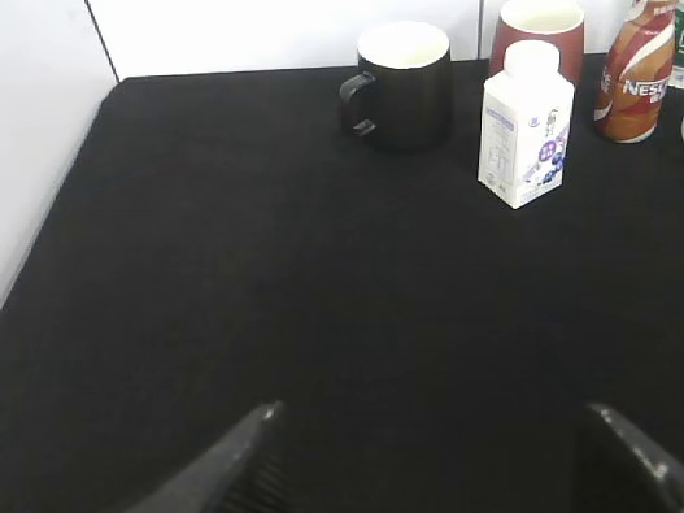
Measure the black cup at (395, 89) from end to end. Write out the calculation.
Actual size ≈ 11.3 cm
Edges: (395, 22), (395, 150)
Apparent size = 150 - 22 = 128 px
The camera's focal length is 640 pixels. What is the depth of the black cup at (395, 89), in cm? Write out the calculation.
Depth = focal length × actual size / apparent size = 640 × 11.3 / 128 = 56.5 cm
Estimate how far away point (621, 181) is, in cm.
53.9
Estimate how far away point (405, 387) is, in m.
0.400
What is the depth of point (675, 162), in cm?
55.5
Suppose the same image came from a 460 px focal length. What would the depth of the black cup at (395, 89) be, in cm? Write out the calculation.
Depth = focal length × actual size / apparent size = 460 × 11.3 / 128 = 40.6 cm
